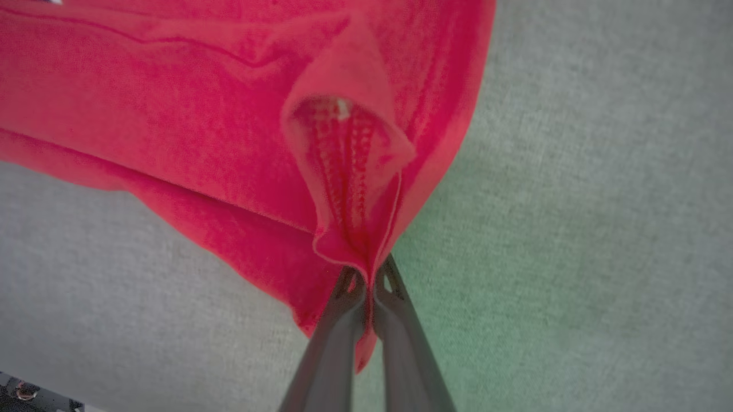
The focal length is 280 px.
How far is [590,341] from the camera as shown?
10.9 centimetres

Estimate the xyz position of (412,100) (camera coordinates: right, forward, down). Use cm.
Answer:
(1.5, 9.2, -4.1)

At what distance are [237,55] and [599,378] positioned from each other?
18.3cm

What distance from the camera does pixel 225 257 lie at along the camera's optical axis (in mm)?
104

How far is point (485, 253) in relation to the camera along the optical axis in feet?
0.341

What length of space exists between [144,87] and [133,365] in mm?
121

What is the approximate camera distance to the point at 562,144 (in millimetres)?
96

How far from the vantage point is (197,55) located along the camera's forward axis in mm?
91

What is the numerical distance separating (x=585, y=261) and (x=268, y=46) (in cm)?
13.3

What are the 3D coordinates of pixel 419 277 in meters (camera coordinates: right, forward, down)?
(0.020, 0.107, 0.019)

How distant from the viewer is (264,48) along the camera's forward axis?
0.290ft

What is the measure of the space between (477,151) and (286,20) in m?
0.075

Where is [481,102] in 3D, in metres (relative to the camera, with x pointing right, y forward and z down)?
(0.038, 0.095, -0.042)

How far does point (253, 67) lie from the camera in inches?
3.56

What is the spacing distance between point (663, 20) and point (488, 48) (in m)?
0.062

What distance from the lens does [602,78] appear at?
9.2 cm

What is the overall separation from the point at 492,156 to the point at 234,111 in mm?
89

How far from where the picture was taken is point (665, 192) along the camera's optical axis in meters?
0.098
